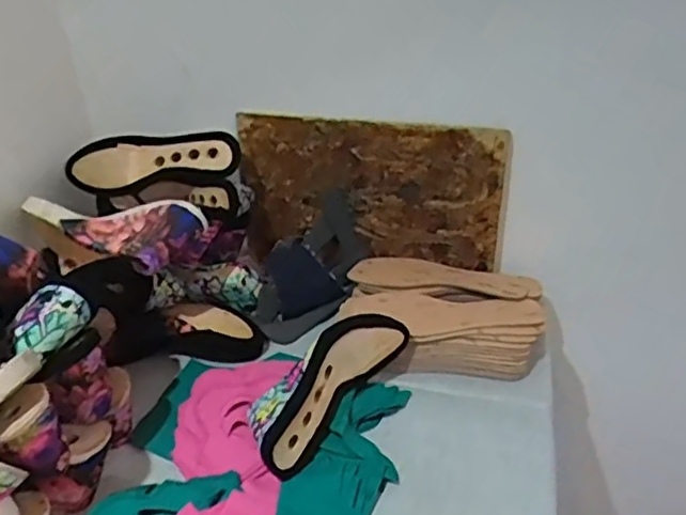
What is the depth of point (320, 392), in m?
0.719
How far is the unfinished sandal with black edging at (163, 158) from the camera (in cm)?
91.8
